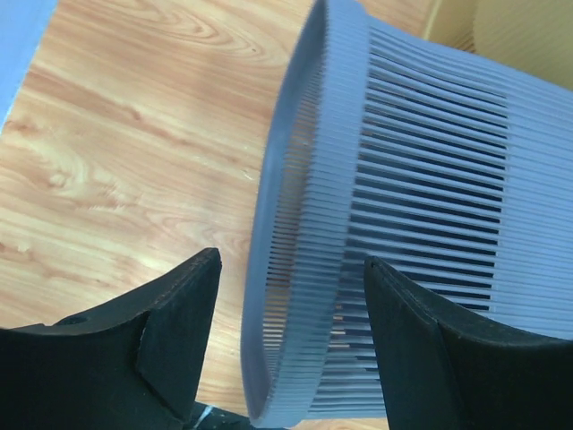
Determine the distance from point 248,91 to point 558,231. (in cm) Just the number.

30.9

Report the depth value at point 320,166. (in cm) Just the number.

14.3

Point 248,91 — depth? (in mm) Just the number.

379

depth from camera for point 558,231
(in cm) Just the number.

17.3

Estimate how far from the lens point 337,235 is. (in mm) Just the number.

146

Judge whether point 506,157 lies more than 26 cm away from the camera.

no

